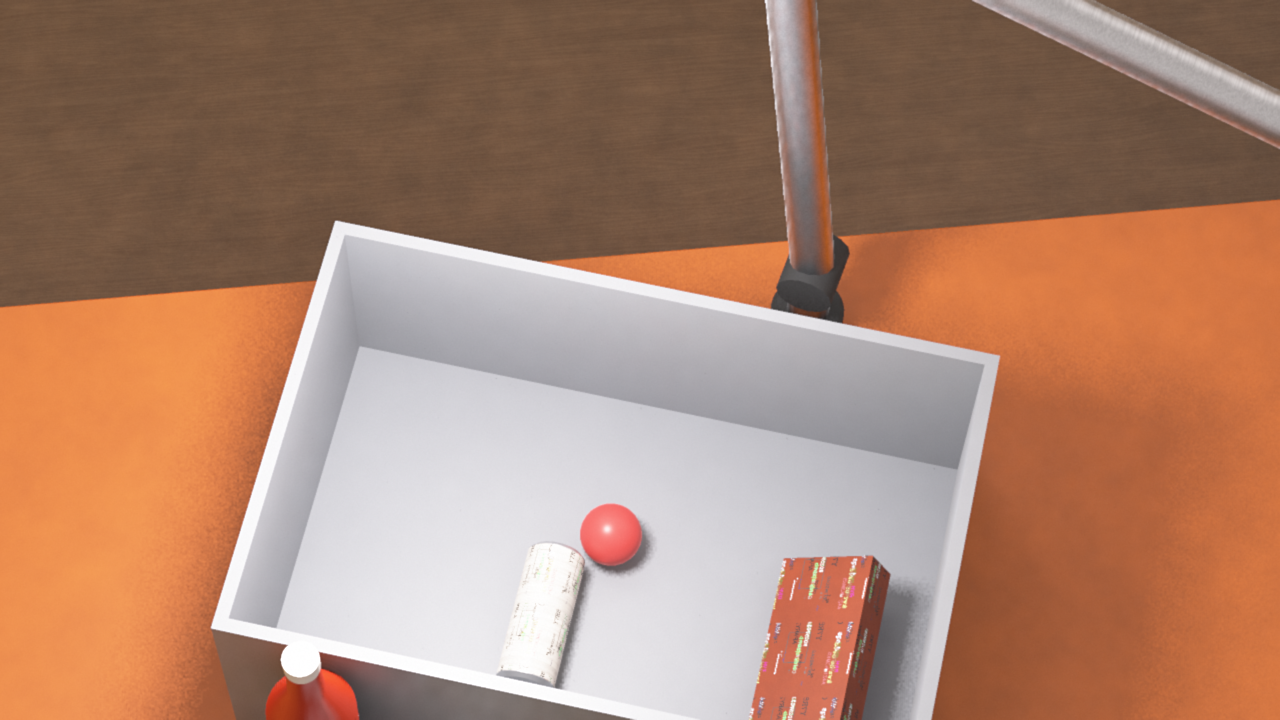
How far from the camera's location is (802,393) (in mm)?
2853

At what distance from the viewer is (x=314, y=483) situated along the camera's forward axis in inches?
113.32

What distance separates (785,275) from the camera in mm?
2873

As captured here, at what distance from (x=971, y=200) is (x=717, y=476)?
0.97m

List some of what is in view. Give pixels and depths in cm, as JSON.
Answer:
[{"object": "ball", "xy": [610, 534], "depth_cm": 282.5}]

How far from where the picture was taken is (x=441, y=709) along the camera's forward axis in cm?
265.4

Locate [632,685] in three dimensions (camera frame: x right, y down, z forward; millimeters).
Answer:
(-7, 294, 2817)

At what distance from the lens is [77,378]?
295.0 cm

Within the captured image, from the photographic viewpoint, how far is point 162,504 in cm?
289.3

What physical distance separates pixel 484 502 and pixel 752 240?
3.073 ft

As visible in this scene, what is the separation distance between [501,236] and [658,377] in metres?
0.89

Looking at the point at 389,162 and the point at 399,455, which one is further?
the point at 389,162

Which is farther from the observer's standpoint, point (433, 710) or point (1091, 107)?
point (1091, 107)

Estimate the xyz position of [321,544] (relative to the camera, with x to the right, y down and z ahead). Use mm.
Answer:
(-293, 170, 2874)

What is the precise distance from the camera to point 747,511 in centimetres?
289.7

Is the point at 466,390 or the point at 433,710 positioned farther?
the point at 466,390

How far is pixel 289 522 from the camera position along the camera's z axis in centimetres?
279.4

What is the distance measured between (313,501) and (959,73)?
1288mm
